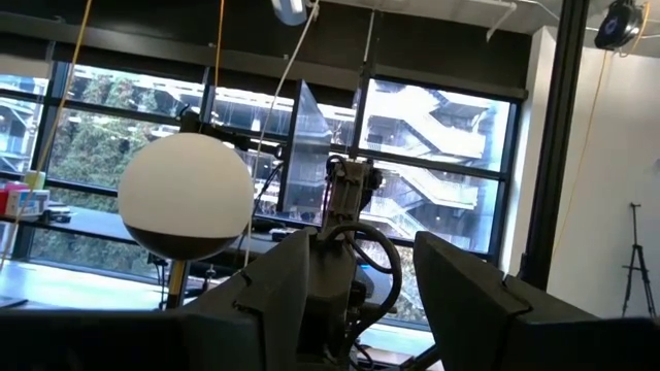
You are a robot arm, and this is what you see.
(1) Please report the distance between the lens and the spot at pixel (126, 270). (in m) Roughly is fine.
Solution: ~3.0 m.
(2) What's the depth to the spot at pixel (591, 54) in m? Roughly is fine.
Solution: ~2.9 m.
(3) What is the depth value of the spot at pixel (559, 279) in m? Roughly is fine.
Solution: ~2.8 m.
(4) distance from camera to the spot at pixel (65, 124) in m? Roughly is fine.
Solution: ~3.1 m.
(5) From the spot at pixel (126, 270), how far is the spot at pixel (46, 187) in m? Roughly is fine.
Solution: ~1.1 m.
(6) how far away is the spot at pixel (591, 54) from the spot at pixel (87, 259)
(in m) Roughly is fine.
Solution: ~4.9 m.
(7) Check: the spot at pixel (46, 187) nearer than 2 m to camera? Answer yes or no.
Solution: No.
